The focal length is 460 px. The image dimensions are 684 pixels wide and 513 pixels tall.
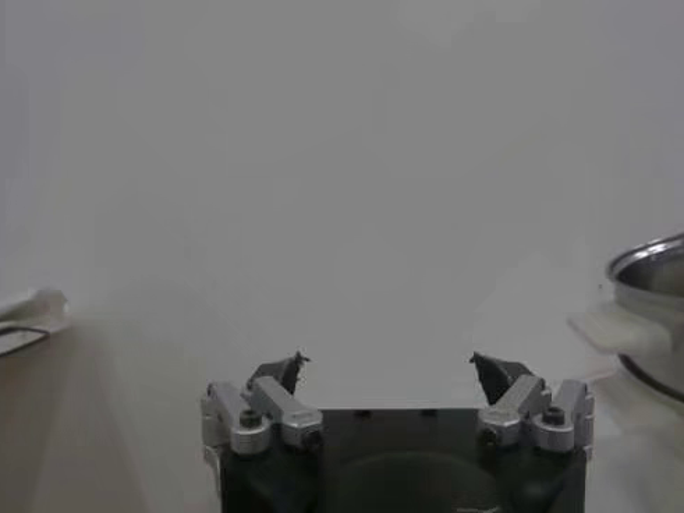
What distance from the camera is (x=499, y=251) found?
64.2 cm

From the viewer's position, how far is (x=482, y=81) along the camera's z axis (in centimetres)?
60.0

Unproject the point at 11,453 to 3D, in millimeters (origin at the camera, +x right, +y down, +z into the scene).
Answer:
(-511, 305, 727)

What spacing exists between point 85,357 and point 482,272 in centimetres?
59.4

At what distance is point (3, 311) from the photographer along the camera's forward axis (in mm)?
615

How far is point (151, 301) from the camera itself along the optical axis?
0.669 meters

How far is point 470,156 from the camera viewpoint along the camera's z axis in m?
0.619

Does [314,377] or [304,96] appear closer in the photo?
[304,96]

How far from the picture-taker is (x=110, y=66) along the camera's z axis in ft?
2.001

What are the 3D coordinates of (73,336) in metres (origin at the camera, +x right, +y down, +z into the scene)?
(-0.392, 0.117, 0.684)

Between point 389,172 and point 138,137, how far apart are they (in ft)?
1.116

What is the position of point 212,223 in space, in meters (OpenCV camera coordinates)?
(-0.179, -0.045, 0.645)

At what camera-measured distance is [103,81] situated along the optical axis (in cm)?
61.4

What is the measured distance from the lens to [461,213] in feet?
2.079

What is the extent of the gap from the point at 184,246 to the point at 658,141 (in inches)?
26.41

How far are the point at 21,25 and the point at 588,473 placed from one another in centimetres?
85.8

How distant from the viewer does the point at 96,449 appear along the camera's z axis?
28.39 inches

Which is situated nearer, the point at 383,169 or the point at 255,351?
the point at 383,169

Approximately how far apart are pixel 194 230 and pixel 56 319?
0.219 m

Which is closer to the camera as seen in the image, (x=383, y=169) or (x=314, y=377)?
(x=383, y=169)

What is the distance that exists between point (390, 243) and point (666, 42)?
0.450 metres
